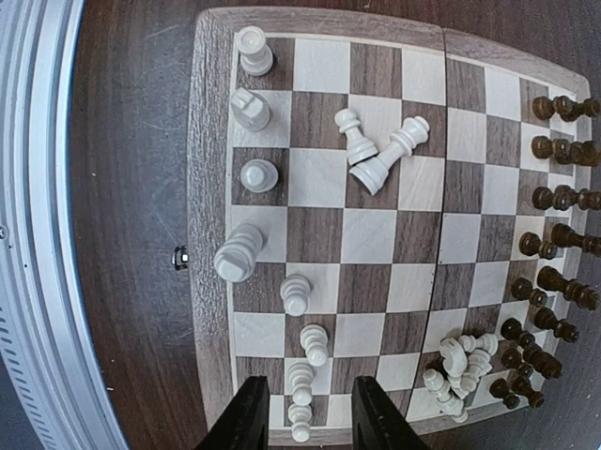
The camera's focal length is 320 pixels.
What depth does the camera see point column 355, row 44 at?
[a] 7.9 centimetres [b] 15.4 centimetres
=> [b] 15.4 centimetres
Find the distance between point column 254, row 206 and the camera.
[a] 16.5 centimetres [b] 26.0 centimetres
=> [a] 16.5 centimetres
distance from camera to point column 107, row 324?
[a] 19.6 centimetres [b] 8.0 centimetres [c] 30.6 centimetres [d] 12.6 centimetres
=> [a] 19.6 centimetres
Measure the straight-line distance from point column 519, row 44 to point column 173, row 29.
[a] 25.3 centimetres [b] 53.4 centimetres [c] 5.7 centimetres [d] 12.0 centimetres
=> [a] 25.3 centimetres
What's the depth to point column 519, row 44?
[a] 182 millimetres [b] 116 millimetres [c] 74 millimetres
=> [a] 182 millimetres
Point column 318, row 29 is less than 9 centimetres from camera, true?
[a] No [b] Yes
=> [a] No
